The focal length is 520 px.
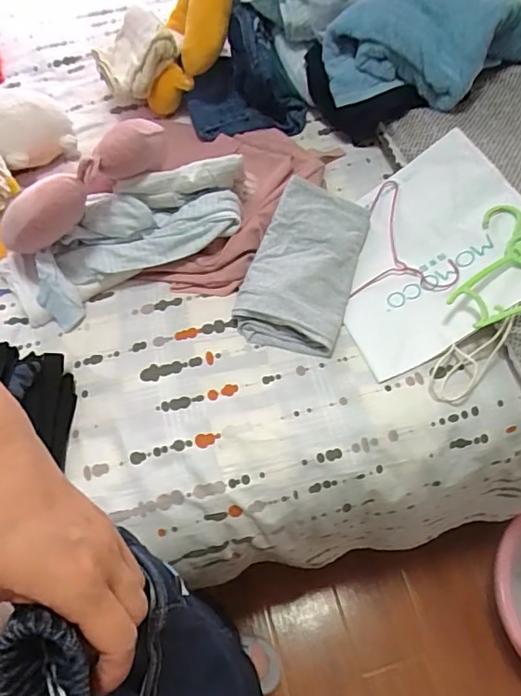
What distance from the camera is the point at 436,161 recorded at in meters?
0.88

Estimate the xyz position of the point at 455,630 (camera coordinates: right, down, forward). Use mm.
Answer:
(402, 582, 1043)

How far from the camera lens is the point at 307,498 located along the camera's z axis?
26.94 inches

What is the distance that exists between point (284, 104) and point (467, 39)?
0.37 m

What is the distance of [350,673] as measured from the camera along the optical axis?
1045mm

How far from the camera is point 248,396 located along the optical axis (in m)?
0.73

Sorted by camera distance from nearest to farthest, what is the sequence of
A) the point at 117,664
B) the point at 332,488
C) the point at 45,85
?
the point at 117,664 < the point at 332,488 < the point at 45,85

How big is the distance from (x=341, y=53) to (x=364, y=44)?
0.06 metres

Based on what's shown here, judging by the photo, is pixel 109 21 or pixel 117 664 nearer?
pixel 117 664

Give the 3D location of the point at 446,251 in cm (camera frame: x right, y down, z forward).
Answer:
(28.6, -14.8, 79.8)

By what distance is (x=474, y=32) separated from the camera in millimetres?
987

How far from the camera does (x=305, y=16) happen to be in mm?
1048

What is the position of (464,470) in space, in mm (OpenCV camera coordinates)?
(290, 174, 724)

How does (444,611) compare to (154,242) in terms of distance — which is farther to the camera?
(444,611)

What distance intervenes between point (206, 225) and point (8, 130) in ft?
1.43

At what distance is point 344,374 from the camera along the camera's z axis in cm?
73.7

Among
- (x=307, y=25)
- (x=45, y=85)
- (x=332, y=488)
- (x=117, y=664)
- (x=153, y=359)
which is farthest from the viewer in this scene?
(x=45, y=85)

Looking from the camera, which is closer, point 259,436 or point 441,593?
point 259,436

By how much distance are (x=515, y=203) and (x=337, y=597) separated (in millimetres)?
865

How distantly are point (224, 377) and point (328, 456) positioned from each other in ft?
0.60

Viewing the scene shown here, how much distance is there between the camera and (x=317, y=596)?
114.8cm

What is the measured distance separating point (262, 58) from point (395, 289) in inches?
24.22

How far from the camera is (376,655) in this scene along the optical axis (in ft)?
3.46
